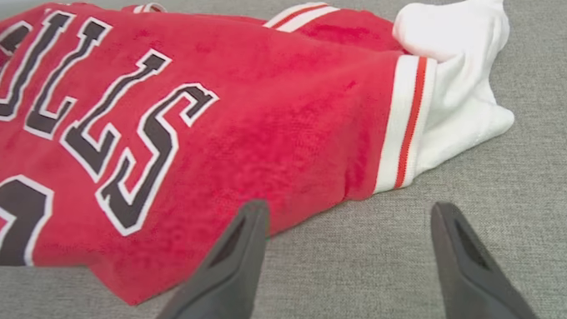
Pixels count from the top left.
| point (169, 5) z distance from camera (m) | 0.360 |
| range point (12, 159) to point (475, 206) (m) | 0.206 |
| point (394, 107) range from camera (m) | 0.173 |
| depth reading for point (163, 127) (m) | 0.175 |
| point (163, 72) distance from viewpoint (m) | 0.197 |
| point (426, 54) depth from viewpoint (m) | 0.207 |
